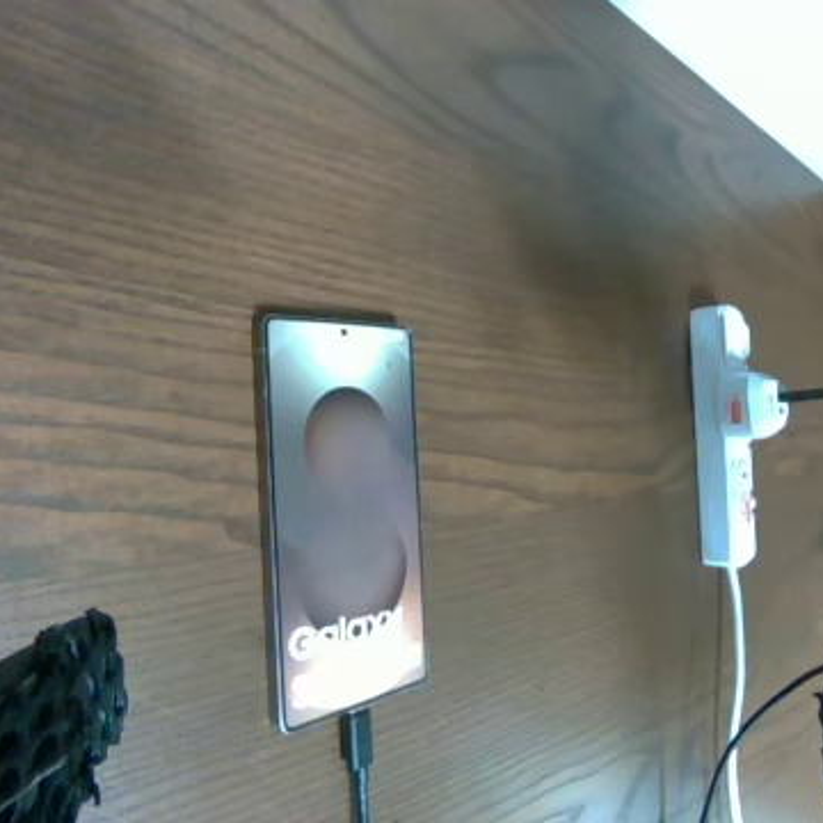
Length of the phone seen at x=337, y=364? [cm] approximately 16.0cm
